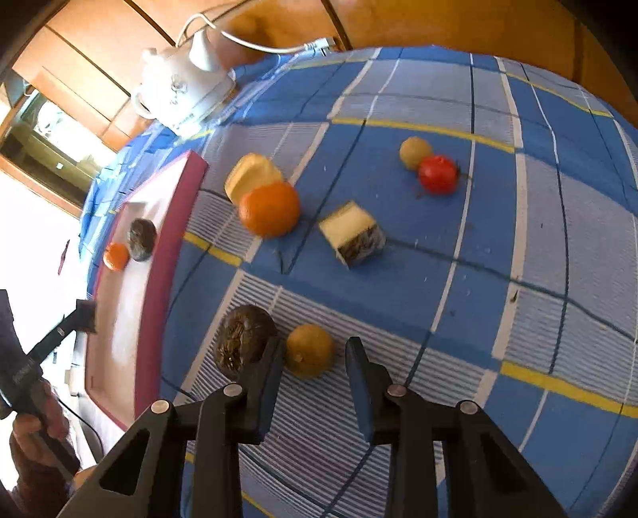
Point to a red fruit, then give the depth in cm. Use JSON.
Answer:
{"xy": [438, 174], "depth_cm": 12.4}

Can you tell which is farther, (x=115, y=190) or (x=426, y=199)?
(x=115, y=190)

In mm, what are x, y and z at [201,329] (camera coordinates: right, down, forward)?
(-85, 39, 170)

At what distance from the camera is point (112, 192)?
52.7cm

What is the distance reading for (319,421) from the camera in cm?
11.9

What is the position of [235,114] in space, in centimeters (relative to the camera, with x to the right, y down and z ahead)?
(-10.7, -22.7, 27.1)

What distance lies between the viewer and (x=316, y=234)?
161 mm

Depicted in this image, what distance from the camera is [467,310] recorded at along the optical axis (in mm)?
110

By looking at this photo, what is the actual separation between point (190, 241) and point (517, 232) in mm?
242

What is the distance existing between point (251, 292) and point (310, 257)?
1.86 inches

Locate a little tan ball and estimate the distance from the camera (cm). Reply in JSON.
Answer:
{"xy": [415, 152], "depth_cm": 13.7}

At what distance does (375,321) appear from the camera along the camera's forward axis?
0.128 meters

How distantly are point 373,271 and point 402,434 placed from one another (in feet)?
0.317

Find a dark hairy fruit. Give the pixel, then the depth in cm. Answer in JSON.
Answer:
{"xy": [243, 339], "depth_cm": 11.8}

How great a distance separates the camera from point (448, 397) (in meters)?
0.098

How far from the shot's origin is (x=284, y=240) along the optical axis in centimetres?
17.0

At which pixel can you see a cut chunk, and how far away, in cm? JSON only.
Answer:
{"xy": [353, 233], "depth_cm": 11.9}

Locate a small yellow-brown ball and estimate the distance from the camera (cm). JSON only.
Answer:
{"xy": [310, 350], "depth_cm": 11.4}

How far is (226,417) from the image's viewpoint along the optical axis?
0.062m

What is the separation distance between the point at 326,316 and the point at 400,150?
12.3cm

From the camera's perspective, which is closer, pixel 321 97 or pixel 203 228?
pixel 203 228

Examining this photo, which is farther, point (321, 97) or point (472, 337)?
point (321, 97)
